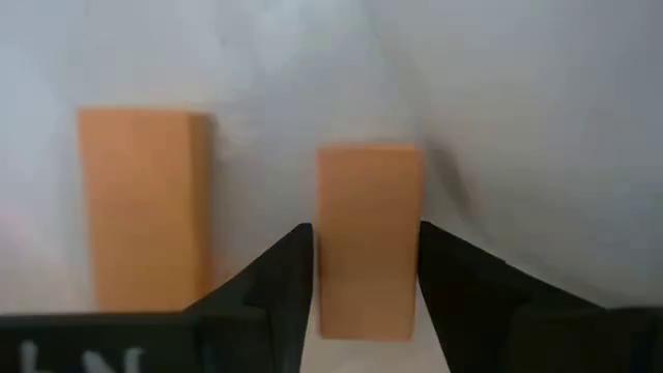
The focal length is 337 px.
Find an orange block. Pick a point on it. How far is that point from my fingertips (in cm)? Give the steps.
Where the fingertips would meet: at (363, 243), depth ≈ 10.9 cm
Orange block: at (368, 238), depth ≈ 10.2 cm
Forward = object depth - fingertip depth = 10.2 - 10.9 = -0.7 cm
Right of the fingertips ≈ 0.1 cm
Down from the fingertips ≈ -0.3 cm
Distance = √(forward² + right² + down²) = √((-0.7)² + 0.1² + (-0.3)²) = 0.8 cm
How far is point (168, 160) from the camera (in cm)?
10.1
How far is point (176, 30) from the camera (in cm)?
11.0
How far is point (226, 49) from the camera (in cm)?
11.1
